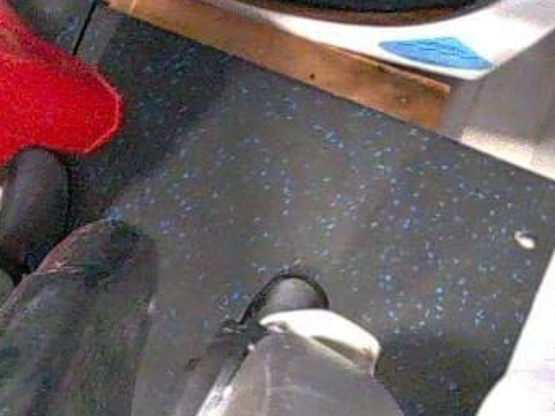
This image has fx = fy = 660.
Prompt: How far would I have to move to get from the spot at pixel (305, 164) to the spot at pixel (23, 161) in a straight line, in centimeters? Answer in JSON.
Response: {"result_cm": 26.7}

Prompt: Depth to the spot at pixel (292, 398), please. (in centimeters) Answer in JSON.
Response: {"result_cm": 19.3}

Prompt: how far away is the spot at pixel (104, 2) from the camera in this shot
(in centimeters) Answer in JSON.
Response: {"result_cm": 64.8}

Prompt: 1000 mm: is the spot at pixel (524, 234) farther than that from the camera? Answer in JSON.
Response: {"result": false}

